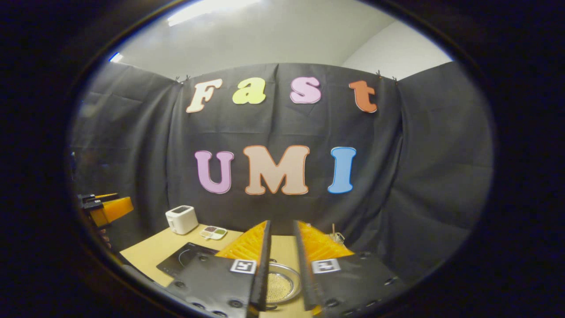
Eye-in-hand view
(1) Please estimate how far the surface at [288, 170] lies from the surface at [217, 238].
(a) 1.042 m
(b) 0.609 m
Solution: b
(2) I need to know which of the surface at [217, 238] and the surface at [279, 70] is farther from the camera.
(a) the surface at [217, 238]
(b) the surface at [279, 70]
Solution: b
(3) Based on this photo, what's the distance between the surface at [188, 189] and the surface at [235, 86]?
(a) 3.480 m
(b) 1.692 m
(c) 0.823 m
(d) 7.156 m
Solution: c
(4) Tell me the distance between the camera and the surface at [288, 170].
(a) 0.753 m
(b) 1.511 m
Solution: a
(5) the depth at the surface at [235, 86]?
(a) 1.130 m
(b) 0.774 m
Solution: b
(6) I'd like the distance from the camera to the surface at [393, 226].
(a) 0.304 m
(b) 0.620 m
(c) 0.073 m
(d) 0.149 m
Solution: b
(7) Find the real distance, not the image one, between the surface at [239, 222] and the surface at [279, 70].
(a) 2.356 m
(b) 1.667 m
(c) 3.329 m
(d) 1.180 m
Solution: d
